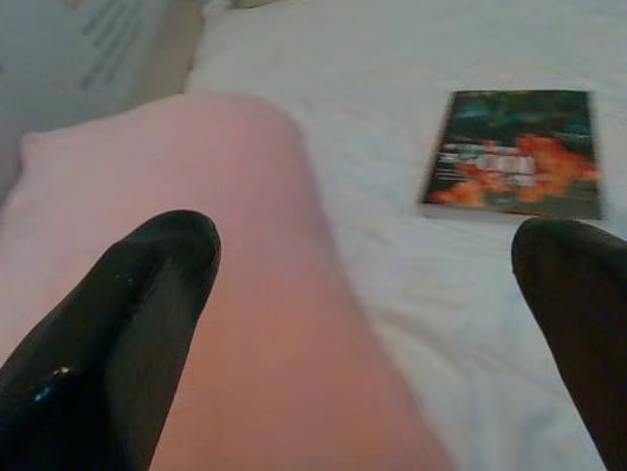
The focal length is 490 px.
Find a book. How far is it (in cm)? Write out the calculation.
Location: (516, 150)
Endpoints: (433, 155), (595, 155)
Apparent size = 595 - 433 = 162 px
Actual size ~ 14.5 cm
Depth = focal length * actual size / apparent size = 490 * 14.5 / 162 = 43.9 cm
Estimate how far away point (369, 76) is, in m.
0.691
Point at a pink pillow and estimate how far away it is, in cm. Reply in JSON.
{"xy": [290, 385], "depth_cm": 21.5}
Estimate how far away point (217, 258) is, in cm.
10.4
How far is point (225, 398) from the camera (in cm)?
20.5
